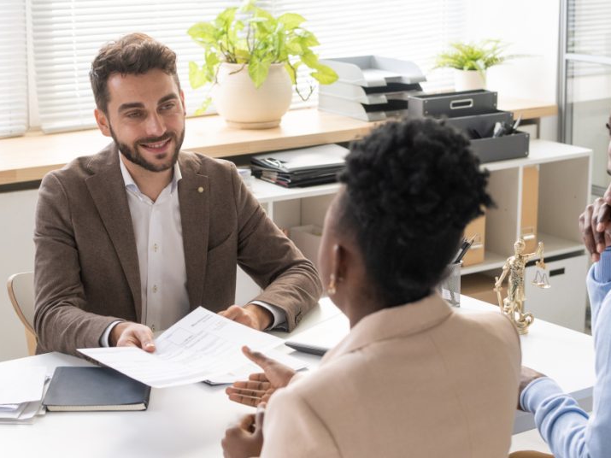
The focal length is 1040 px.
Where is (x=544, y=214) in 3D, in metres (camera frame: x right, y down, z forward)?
(1.02, -0.06, 4.42)

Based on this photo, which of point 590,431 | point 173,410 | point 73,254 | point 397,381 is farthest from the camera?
point 73,254

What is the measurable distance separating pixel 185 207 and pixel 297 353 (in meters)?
0.53

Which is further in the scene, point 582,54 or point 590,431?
point 582,54

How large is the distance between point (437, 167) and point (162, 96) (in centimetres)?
139

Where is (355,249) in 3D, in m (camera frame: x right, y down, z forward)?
(0.06, 0.02, 1.22)

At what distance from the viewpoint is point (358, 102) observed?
13.1ft

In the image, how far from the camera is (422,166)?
1156mm

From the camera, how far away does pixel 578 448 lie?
161 cm

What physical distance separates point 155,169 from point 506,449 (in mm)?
1364

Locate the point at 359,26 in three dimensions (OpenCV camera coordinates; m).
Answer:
(0.23, -0.88, 4.52)

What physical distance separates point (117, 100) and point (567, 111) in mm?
2487

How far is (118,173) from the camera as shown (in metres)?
2.43

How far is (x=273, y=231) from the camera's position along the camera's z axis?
2.60m

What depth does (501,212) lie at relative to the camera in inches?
162

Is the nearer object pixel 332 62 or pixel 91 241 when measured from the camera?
pixel 91 241

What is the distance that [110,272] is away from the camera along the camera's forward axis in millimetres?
2394

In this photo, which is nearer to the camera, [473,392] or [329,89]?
[473,392]

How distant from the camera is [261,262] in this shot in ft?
8.42

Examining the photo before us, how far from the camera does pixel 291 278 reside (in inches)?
96.2

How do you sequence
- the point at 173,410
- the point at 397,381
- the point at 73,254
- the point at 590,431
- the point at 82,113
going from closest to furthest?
the point at 397,381
the point at 590,431
the point at 173,410
the point at 73,254
the point at 82,113

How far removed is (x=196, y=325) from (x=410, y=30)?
9.42 feet

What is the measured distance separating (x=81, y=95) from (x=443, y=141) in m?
2.89
